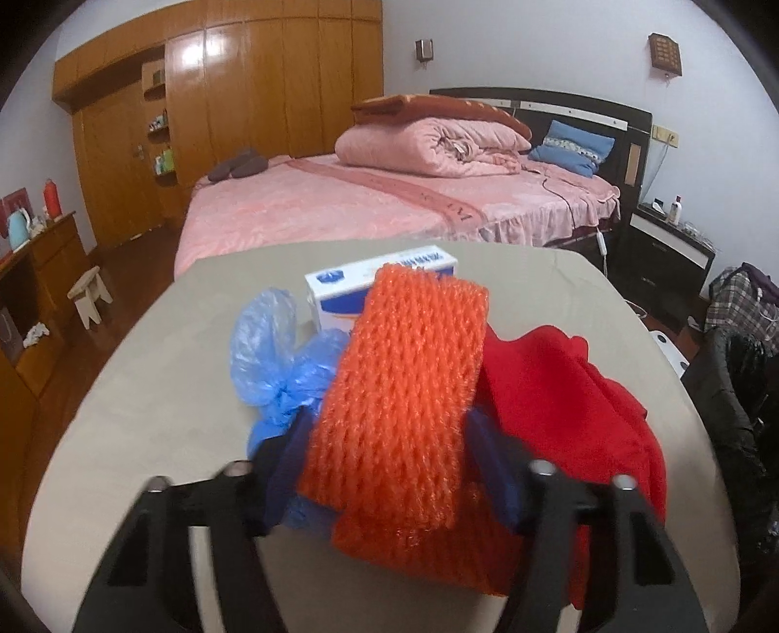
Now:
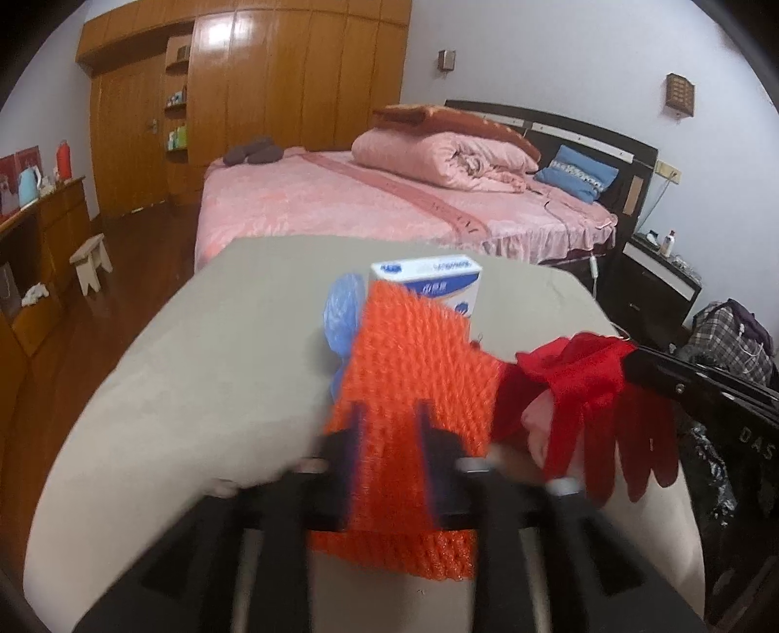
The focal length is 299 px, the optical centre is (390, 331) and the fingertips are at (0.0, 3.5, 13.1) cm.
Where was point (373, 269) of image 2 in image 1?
[308, 281]
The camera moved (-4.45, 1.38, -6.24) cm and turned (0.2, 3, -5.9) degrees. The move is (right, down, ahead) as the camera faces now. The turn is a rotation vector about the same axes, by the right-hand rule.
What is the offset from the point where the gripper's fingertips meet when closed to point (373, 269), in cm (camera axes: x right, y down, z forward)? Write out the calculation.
Same point in image 1: (308, 281)
Lens distortion: small
Without the rotation = (308, 281) rotated by (-0.2, -3, 5.9) degrees = (297, 272)
Disparity in x = 297 - 373 = -76 px
Pixels from centre = 297 - 390 = -93 px
Depth = (focal length · move right - pixels from centre · move ahead) / disparity = (299 · (-4.45) - (-93) · (-6.24)) / (-76) = (-1330.55 - 580.32) / (-76) = -1910.87 / (-76) = 25.1 cm
Right of the camera = (x - centre x) · depth / focal length = (373 - 390) · 25.1 / 299 = -1.4 cm
Down from the camera = (y - centre y) · depth / focal length = (269 - 331) · 25.1 / 299 = -5.2 cm
Offset = (right, down, depth) - fingertips = (-1.4, -5.2, 25.1) - (0.0, 3.5, 13.1) = (-1.4, -8.7, 12.0) cm
Is that point where the fingertips would close? no
